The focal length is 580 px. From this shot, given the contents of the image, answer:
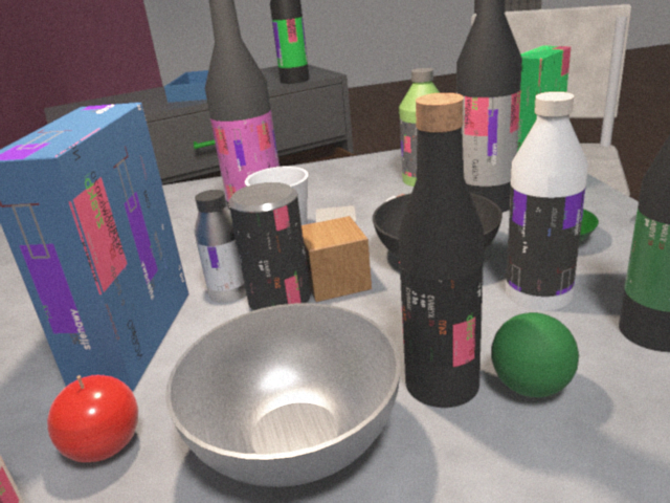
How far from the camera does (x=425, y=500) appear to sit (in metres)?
0.37

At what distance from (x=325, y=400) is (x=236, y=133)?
37.1 cm

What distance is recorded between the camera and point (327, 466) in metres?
0.35

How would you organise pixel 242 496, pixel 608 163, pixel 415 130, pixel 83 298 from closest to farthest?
pixel 242 496, pixel 83 298, pixel 415 130, pixel 608 163

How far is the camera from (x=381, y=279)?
625 mm

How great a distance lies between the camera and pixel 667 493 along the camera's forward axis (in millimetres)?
362

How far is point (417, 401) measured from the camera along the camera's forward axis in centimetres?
45.4

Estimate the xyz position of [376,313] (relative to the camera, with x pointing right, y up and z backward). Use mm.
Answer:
(41, -61, -568)

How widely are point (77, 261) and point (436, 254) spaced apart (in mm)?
269

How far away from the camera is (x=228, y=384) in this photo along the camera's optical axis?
18.01 inches

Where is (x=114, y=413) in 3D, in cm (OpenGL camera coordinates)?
(-15.7, -11.5, -41.1)

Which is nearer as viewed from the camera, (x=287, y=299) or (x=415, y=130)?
(x=287, y=299)

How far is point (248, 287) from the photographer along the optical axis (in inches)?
22.56

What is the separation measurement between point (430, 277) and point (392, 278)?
23.2 cm

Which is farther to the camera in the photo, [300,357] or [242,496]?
[300,357]

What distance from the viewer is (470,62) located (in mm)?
667

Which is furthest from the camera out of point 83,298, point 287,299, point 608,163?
point 608,163

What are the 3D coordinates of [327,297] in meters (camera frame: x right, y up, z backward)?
(-0.008, -0.047, -0.596)

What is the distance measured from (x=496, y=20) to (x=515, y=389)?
0.43m

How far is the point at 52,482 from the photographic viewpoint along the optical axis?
0.42 m

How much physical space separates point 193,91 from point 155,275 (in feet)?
3.06

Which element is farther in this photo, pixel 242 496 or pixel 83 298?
pixel 83 298

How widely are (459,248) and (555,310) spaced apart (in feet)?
0.70
